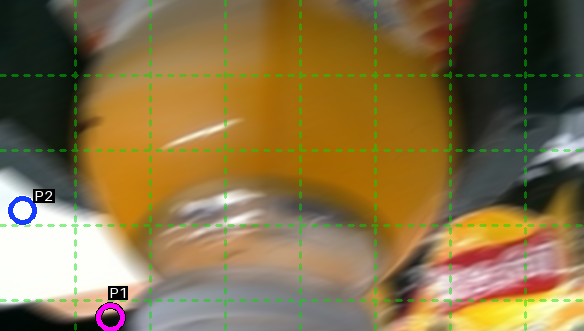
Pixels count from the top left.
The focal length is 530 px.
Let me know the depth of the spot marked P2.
20.2 in, roughly.
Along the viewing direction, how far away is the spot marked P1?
It's roughly 62.1 in from the lens.
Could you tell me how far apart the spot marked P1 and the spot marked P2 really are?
Somewhere around 46.2 in.
